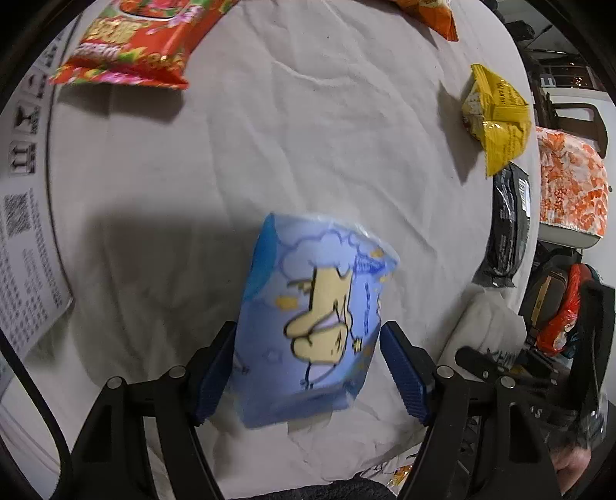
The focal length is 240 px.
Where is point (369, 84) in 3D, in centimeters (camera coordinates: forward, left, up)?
(12.2, -4.0, 11.8)

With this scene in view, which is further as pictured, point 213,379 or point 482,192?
point 482,192

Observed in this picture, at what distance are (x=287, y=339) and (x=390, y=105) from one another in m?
0.158

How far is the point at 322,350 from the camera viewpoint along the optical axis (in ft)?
0.263

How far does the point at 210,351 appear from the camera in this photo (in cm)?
8.1

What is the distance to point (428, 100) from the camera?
0.469 feet

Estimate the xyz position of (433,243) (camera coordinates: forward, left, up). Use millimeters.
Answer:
(170, -99, 14)

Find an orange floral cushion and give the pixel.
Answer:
(569,180)

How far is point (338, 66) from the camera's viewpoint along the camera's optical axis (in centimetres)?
11.2

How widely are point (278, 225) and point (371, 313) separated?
53 mm

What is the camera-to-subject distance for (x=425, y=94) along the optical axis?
0.141 meters

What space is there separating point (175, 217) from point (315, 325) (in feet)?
0.271

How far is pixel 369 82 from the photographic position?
0.121 metres

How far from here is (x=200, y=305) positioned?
0.372 ft

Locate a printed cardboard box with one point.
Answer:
(23, 230)

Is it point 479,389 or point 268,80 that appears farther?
point 268,80

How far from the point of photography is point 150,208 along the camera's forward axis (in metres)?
0.094

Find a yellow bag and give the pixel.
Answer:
[496,119]

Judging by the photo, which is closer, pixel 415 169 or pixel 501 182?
pixel 415 169

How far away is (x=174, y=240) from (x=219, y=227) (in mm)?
24

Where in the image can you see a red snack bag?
(135, 42)

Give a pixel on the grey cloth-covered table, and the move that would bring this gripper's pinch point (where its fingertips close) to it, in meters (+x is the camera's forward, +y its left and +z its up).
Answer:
[288,153], offset (-0.014, 0.011, 0.092)

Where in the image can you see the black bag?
(508, 227)
